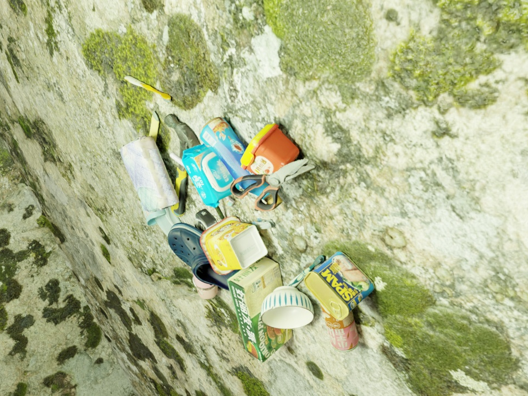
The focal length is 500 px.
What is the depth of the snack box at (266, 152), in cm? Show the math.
Edges: (242, 167), (282, 131)
Real span across the line of sight ≈ 9.9 cm
Apparent span = √((282 - 242)² + (167 - 131)²) = 54 px
Depth = focal length · real span / apparent span = 500 · 9.9 / 54 = 91.7 cm
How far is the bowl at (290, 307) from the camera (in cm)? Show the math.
Edges: (261, 308), (313, 308)
Real span across the line of sight ≈ 11.6 cm
Apparent span = 313 - 261 = 52 px
Depth = focal length · real span / apparent span = 500 · 11.6 / 52 = 111.5 cm
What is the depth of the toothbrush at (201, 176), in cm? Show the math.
Edges: (169, 152), (230, 195)
Real span across the line of sight ≈ 17.3 cm
Apparent span = √((230 - 169)² + (195 - 152)²) = 75 px
Depth = focal length · real span / apparent span = 500 · 17.3 / 75 = 115.3 cm
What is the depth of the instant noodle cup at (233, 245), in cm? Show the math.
Edges: (206, 257), (258, 230)
Real span across the line of sight ≈ 13.1 cm
Apparent span = √((258 - 206)² + (257 - 230)²) = 59 px
Depth = focal length · real span / apparent span = 500 · 13.1 / 59 = 111.0 cm
